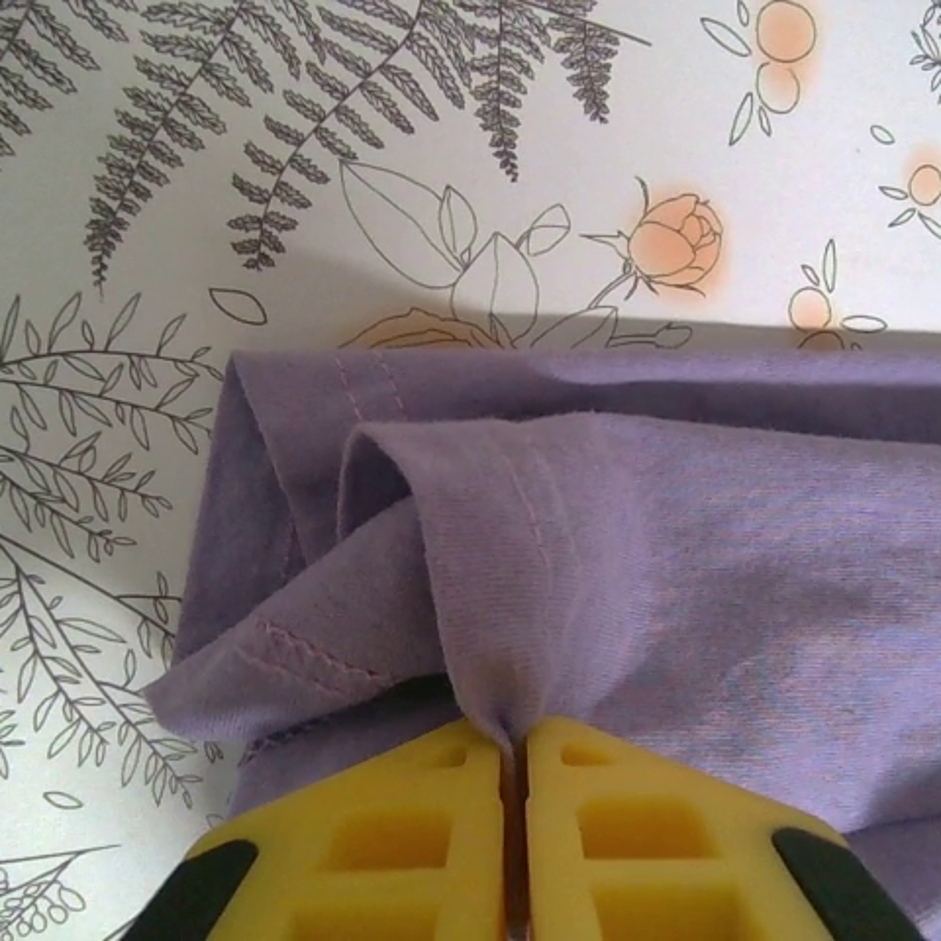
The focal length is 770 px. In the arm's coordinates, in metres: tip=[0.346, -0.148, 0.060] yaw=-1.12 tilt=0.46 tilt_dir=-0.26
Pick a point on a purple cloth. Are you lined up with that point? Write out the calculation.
Purple cloth: at (816, 577)
Spot straight below the gripper: (433, 640)
Error right in the picture ≈ 0.058 m
Error up in the picture ≈ 0.013 m
Picture right, in the arm's axes = (cos(yaw), sin(yaw)) = (cos(-1.12), sin(-1.12)) = (0.436, -0.900)
Picture up, in the arm's axes = (-sin(yaw), cos(yaw)) = (0.900, 0.436)
Move = error right × picture right + error up × picture up = 0.058 × (0.436, -0.900) + 0.013 × (0.900, 0.436) = (0.037, -0.047) m
Goal = tip + move = (0.346, -0.148) + (0.037, -0.047) = (0.383, -0.195) m
Distance to move = √(0.037² + (-0.047)²) = 0.060 m
Lined up (within 0.02 m)? 0.060 ≥ 0.02, so no
